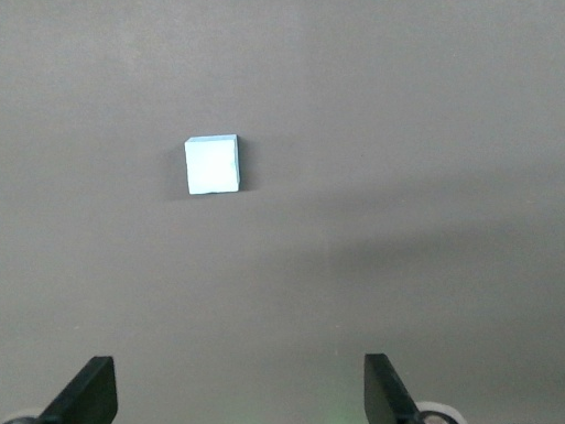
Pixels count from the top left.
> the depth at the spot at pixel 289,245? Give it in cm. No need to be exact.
59
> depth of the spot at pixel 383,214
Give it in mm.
587
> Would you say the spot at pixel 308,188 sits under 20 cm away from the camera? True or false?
False
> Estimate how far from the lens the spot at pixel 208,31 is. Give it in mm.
519
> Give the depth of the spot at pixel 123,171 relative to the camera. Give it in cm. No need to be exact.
56
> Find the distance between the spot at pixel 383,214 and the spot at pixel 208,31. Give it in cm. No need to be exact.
33
